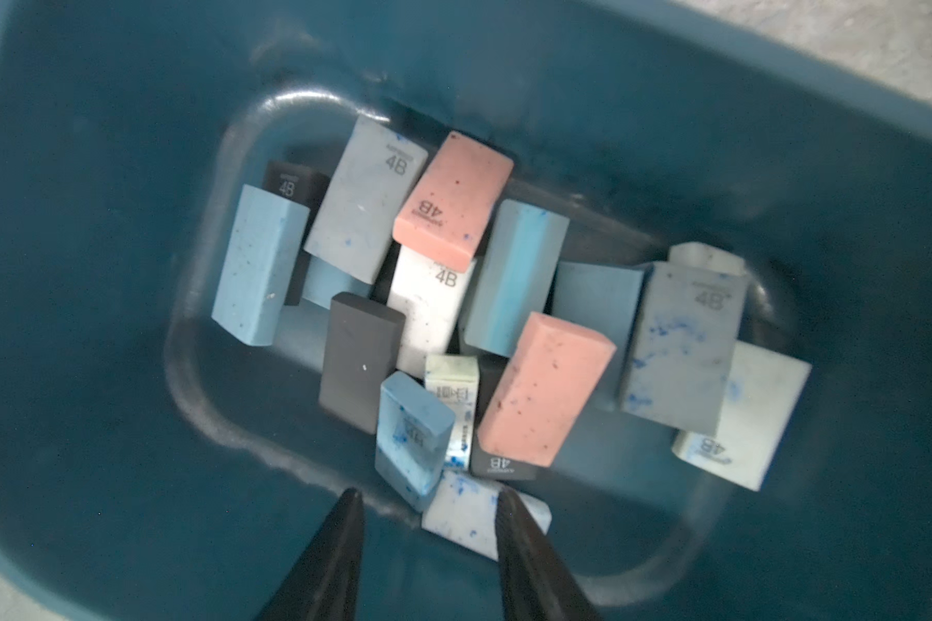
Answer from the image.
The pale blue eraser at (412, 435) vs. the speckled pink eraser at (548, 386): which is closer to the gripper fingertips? The pale blue eraser.
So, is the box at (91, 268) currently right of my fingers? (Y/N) N.
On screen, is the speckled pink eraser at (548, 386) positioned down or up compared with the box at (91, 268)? Down.
